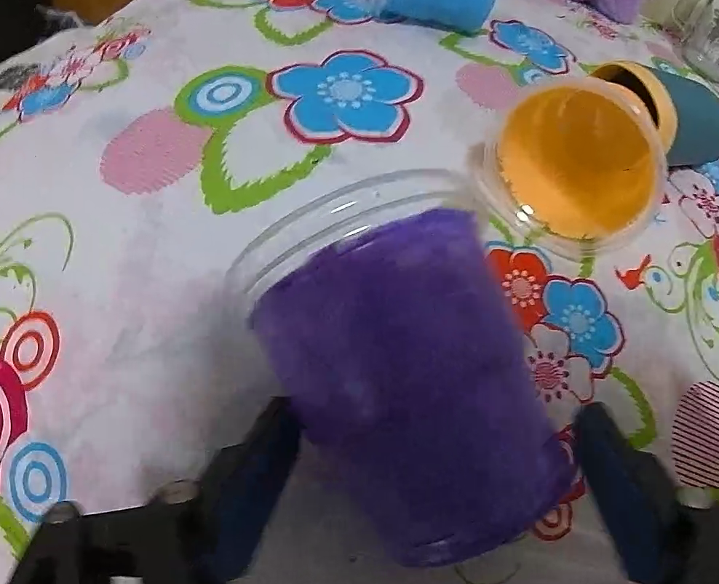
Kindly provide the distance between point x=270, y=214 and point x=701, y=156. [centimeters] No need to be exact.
26
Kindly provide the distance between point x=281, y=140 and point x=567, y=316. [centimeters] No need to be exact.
15
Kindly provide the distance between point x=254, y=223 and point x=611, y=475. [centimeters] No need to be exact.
15
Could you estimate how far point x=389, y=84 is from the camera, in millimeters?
235
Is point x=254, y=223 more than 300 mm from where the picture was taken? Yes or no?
No
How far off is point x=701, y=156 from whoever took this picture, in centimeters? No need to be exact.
21
